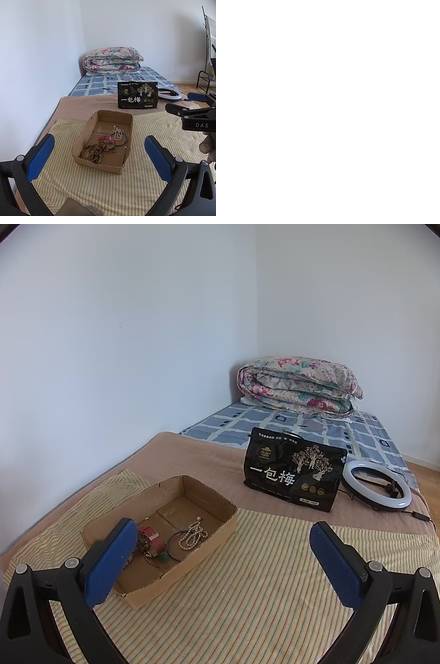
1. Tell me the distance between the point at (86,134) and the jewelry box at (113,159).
14.3 cm
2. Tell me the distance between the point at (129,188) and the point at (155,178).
8.9 cm
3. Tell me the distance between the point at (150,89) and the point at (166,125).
21.8 cm
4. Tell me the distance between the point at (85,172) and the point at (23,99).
37.6 cm
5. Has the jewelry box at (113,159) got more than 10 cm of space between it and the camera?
Yes
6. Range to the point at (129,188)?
25.7 cm
